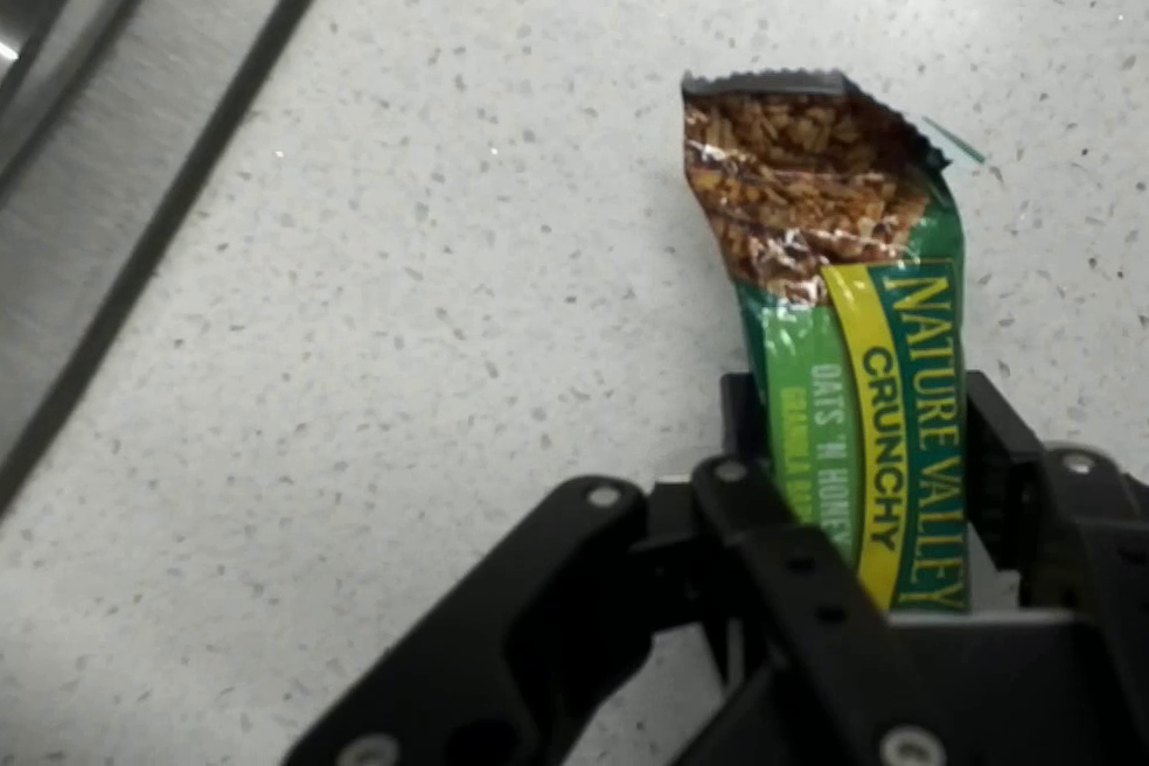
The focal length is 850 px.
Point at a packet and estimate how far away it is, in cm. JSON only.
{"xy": [814, 168], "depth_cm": 15.2}
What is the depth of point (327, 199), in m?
0.19
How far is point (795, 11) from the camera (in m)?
0.18
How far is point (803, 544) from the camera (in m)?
0.10
